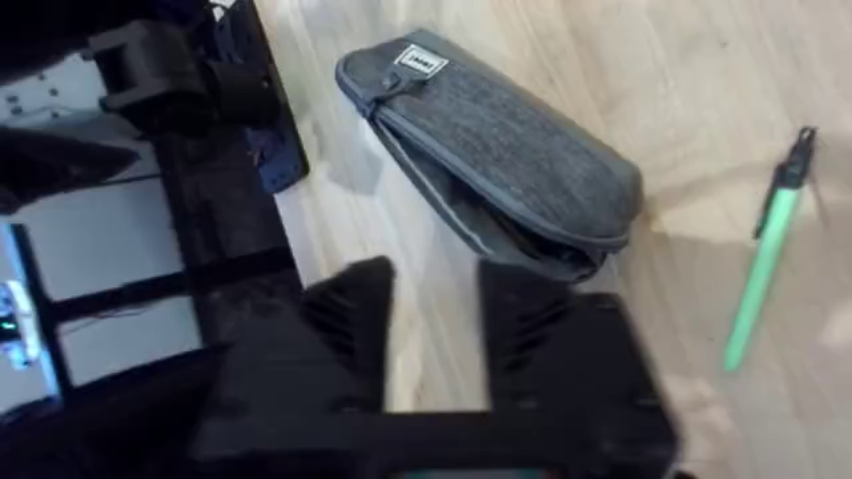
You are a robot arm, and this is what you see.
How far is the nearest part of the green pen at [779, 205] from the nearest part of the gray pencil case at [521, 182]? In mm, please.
60 millimetres

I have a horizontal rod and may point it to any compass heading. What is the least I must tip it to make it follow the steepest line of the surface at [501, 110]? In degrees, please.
66°

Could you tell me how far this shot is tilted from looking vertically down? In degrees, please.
39°

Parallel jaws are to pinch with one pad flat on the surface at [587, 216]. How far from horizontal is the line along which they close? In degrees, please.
33°

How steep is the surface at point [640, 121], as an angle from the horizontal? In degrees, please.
0°

